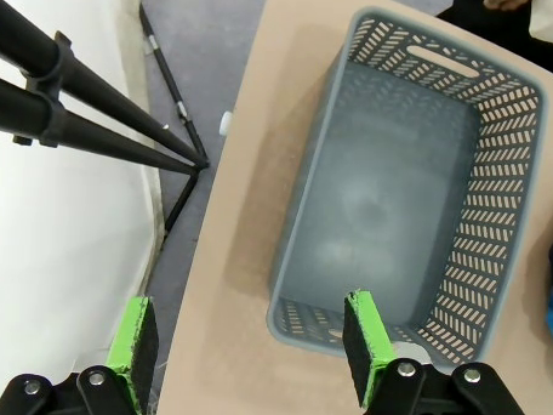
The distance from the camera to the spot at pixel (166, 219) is 133 centimeters.
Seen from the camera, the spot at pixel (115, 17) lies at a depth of 120 centimeters.
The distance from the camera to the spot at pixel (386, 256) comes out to 50 centimeters.
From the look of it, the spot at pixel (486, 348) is 39 centimeters from the camera.
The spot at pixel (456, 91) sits 47 centimeters from the camera.
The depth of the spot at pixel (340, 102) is 48 centimeters.
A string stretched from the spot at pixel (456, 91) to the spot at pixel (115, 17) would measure 111 centimeters.
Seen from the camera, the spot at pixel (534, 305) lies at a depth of 53 centimeters.
